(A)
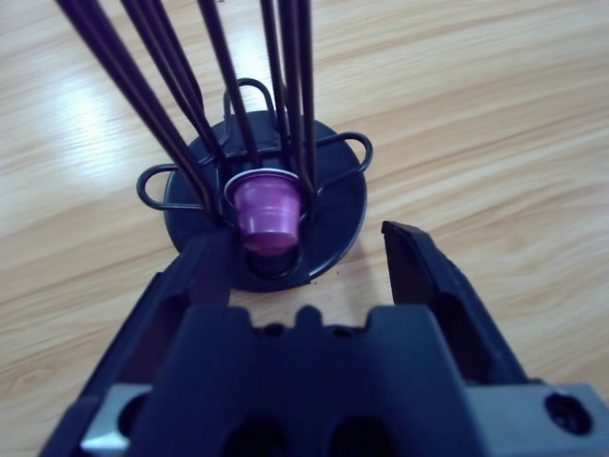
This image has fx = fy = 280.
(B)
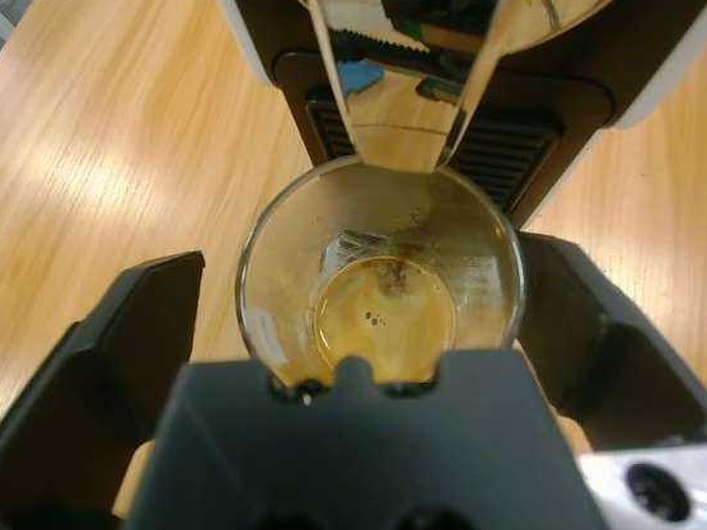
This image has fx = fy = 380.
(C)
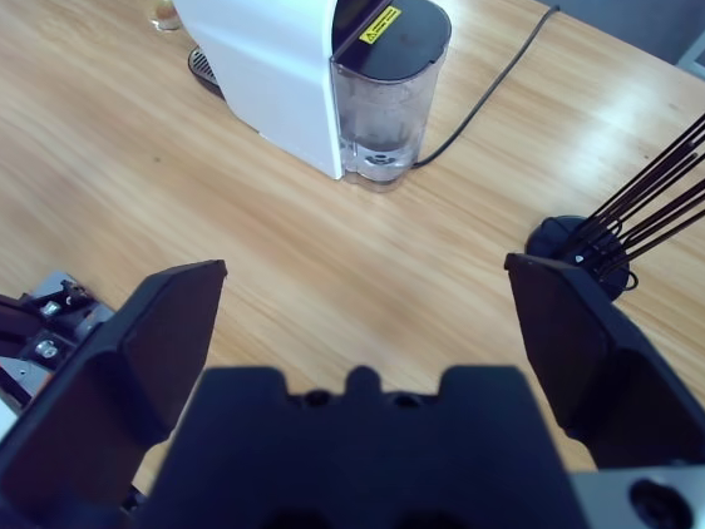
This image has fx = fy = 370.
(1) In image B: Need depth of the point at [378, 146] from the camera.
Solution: 7.5 cm.
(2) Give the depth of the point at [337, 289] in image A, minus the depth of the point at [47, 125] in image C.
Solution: -36.4 cm.
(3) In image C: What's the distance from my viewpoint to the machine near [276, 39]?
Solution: 32.1 cm.
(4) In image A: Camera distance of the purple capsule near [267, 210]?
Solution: 11.3 cm.
